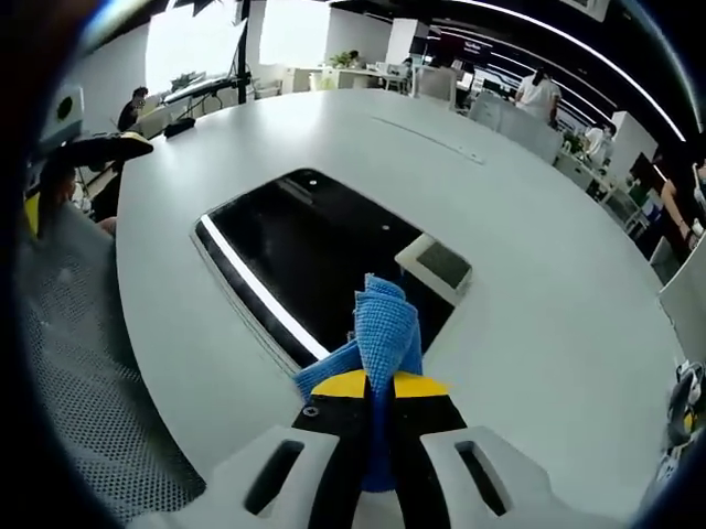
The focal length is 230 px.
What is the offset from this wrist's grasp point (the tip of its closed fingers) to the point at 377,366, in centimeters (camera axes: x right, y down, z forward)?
(-0.7, -1.2, -3.2)

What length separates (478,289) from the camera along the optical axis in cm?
18.5

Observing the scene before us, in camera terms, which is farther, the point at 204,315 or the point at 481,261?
the point at 481,261

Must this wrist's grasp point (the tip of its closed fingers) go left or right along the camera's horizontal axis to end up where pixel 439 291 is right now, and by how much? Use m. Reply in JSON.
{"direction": "right", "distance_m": 0.044}

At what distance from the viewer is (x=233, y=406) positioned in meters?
0.10

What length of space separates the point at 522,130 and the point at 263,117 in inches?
39.88

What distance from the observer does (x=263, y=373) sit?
120 mm

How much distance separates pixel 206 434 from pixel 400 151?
1.406 ft

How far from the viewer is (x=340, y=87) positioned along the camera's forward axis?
10.019ft

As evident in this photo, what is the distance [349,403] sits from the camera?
7.3cm

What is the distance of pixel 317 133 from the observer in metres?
0.36

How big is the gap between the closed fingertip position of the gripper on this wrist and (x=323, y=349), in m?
0.04

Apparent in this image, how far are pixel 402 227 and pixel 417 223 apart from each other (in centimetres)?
2.5

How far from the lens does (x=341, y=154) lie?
312mm

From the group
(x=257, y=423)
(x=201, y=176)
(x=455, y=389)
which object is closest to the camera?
(x=257, y=423)

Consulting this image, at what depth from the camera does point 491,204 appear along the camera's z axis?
11.45 inches

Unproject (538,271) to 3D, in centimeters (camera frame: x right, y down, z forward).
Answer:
(19.9, 0.4, 21.7)

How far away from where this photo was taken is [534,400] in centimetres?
12.3

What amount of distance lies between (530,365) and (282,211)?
0.849 ft

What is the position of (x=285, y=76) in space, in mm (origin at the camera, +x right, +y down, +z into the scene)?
(-1660, -3894, 3306)

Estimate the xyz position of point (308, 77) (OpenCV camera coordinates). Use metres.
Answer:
(-1.177, -3.830, 3.400)

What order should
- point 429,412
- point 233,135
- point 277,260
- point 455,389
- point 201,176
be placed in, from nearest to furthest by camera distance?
point 429,412 < point 455,389 < point 277,260 < point 201,176 < point 233,135

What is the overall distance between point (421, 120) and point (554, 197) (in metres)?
0.42

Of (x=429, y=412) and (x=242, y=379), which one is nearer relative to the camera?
(x=429, y=412)

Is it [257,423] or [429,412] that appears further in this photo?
[257,423]

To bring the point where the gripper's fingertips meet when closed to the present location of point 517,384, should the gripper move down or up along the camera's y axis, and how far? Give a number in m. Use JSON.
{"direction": "down", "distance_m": 0.032}

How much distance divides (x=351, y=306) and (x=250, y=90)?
522.8 centimetres
